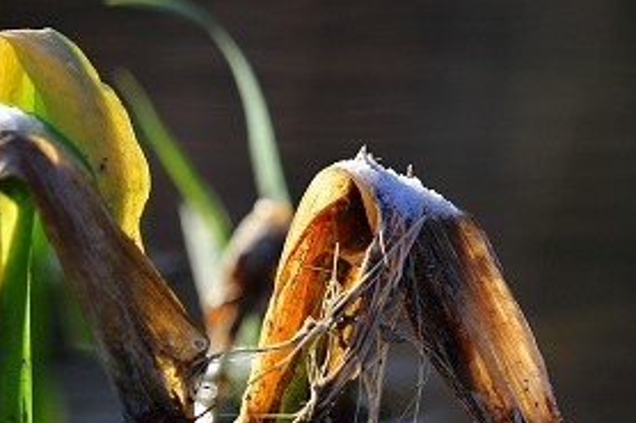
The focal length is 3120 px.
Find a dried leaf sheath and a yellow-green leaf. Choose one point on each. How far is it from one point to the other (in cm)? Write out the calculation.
Dried leaf sheath: at (115, 321), depth ≈ 74.4 cm
Yellow-green leaf: at (69, 110), depth ≈ 76.1 cm
Gap across the image ≈ 5.4 cm
Depth gap = 76.1 - 74.4 = 1.7 cm
Distance = sqrt(gap across the image^2 + depth gap^2) = sqrt(5.4^2 + 1.7^2) = 5.7 cm
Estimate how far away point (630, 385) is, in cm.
113.3
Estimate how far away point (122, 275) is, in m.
0.740
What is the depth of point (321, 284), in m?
0.802
